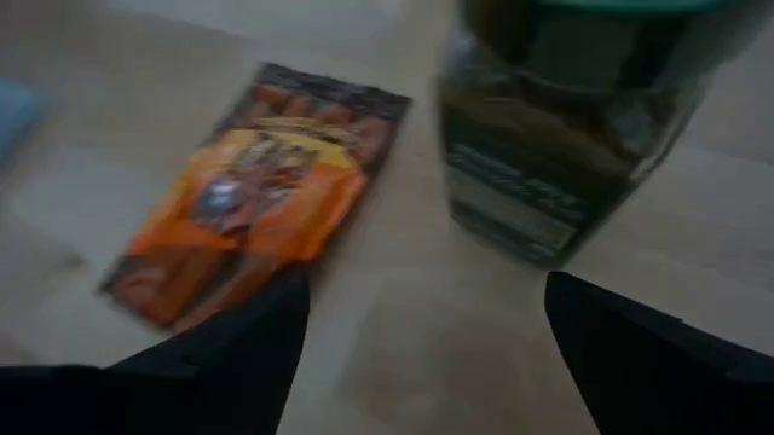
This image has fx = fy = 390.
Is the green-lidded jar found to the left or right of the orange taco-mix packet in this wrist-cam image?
right
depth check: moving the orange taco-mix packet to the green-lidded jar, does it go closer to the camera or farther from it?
closer
